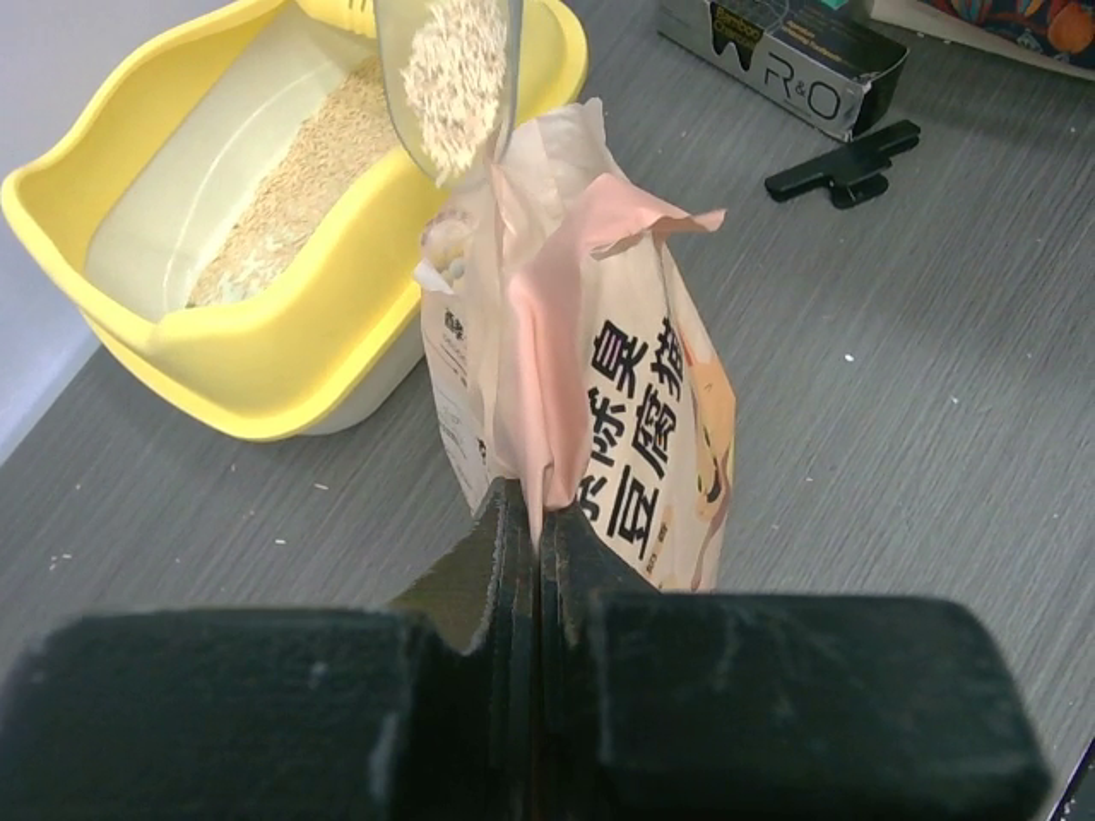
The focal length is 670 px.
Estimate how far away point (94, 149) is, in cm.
44.9
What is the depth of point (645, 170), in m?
0.487
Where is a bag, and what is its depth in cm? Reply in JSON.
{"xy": [550, 281], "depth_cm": 14.2}
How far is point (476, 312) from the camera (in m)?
0.178
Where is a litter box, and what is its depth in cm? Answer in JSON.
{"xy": [158, 170], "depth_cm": 50.4}
